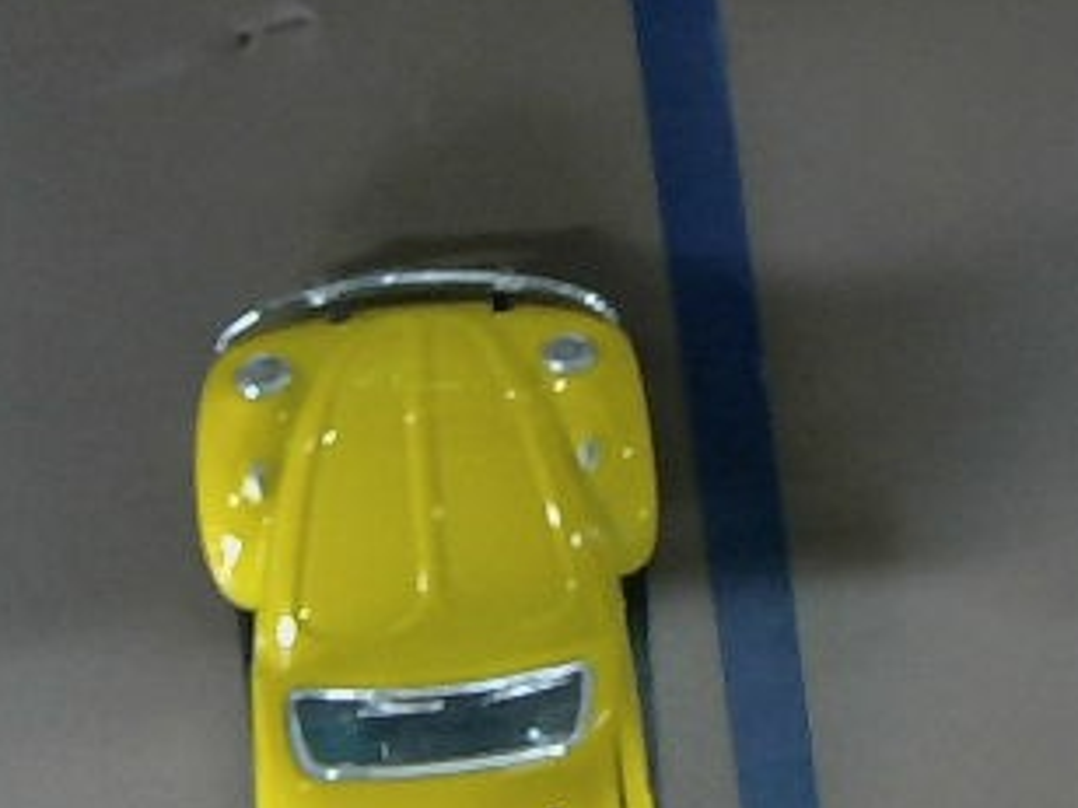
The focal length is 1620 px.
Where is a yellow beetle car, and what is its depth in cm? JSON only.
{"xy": [425, 445], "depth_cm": 16.6}
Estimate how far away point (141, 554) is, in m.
0.191
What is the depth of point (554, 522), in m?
0.166
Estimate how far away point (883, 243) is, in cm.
19.5
